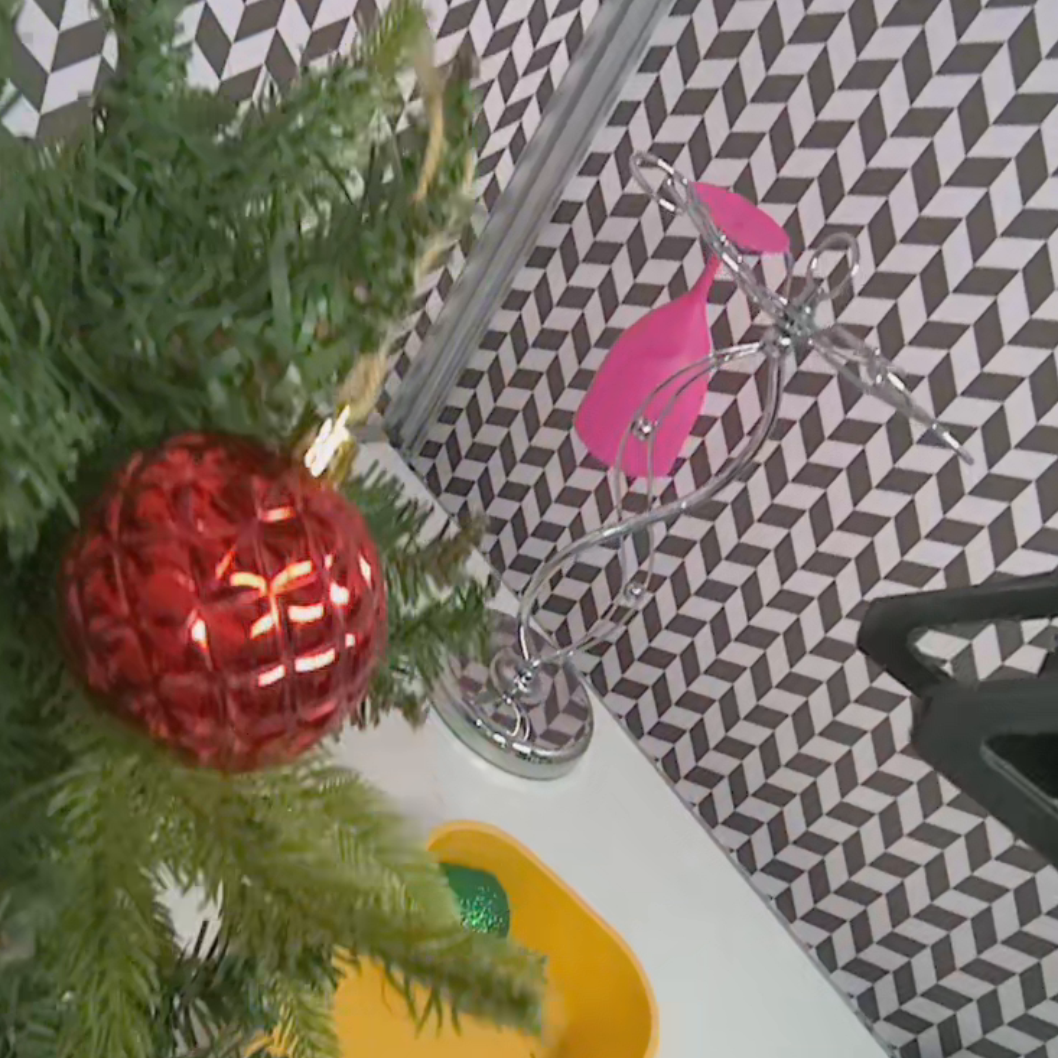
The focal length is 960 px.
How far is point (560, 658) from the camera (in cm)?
76.3
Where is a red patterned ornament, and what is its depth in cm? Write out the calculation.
Location: (221, 569)
Edges: (145, 729), (310, 475)
Size in the image = sqrt((310 - 145)^2 + (729 - 475)^2) = 303 px
Physical size ≈ 4.7 cm
Distance from the camera = focal length * physical size / size in the image = 960 * 4.7 / 303 = 14.9 cm
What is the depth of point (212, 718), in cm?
15.6
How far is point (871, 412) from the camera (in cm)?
69.5
